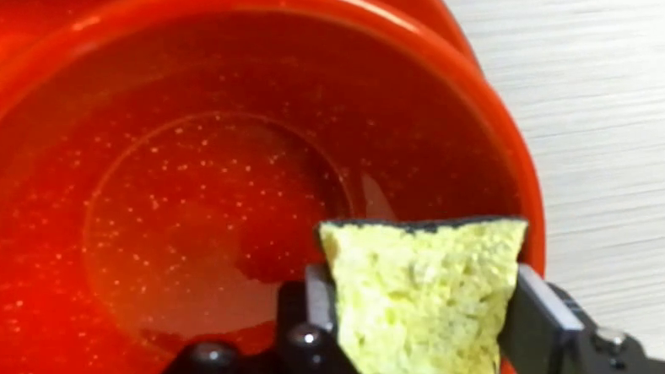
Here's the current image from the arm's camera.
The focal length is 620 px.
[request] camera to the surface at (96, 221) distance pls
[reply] 184 mm
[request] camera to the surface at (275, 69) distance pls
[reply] 170 mm
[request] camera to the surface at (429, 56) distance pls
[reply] 158 mm
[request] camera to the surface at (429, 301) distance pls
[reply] 153 mm
